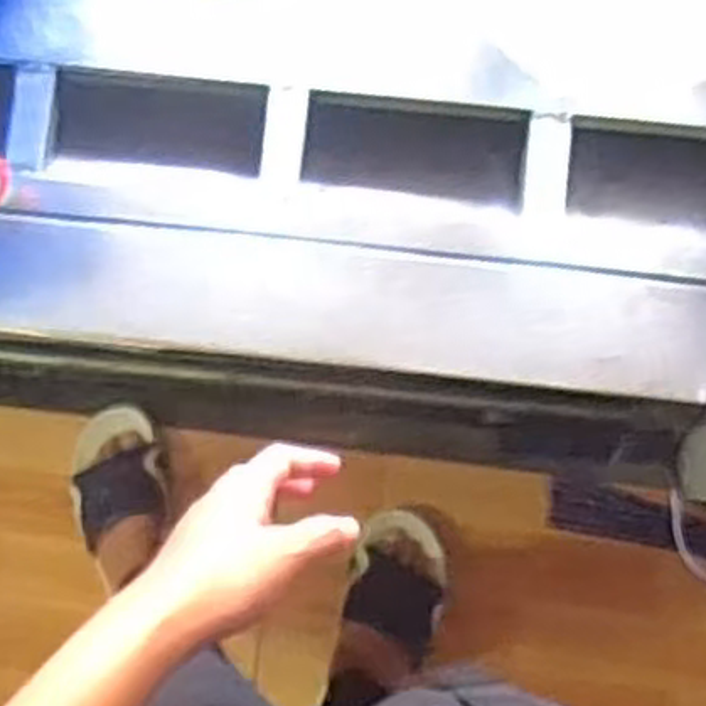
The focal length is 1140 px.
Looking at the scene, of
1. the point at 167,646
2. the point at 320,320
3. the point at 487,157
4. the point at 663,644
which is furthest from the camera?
the point at 663,644

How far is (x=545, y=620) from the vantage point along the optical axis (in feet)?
4.28

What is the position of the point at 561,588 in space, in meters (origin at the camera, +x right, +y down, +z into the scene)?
(0.230, 0.261, 1.303)

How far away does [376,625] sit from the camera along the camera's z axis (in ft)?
4.05

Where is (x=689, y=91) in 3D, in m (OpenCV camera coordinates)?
(0.220, -0.171, 0.759)

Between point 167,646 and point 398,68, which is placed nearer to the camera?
point 167,646

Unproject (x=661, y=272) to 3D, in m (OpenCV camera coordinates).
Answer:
(0.201, -0.053, 0.762)

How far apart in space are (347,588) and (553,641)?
24.3 cm

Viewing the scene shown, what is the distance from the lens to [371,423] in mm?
1400

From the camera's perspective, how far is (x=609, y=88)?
0.76 metres

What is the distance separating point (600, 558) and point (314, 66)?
752mm

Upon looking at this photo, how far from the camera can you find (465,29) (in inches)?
30.01

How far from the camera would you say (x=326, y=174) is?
2.712ft

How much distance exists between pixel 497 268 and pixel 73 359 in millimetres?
729

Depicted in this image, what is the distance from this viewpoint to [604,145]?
0.79m

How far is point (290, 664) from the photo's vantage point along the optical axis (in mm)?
1312

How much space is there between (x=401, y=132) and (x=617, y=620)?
720 millimetres

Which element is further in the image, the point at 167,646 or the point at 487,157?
the point at 487,157

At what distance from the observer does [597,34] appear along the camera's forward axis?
2.484ft

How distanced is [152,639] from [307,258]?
0.33 meters

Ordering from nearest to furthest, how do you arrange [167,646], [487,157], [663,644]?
[167,646]
[487,157]
[663,644]

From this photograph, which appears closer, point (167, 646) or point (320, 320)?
point (167, 646)

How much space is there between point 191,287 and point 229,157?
91 millimetres
